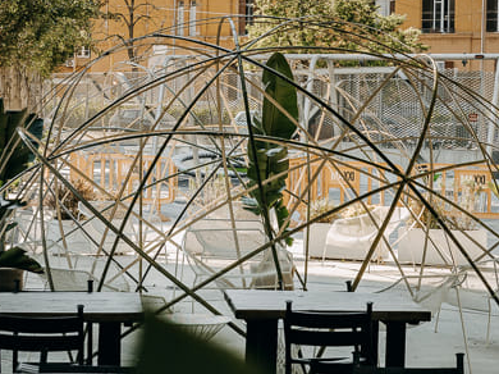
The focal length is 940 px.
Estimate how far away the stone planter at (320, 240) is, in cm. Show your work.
Endpoints: (321, 222), (312, 258)
True size: about 41.3 cm
Size in pixels = sqrt((321 - 312)^2 + (258 - 222)^2) = 37 px
Distance = focal length * true size / size in pixels = 940 * 41.3 / 37 = 1049.2 cm
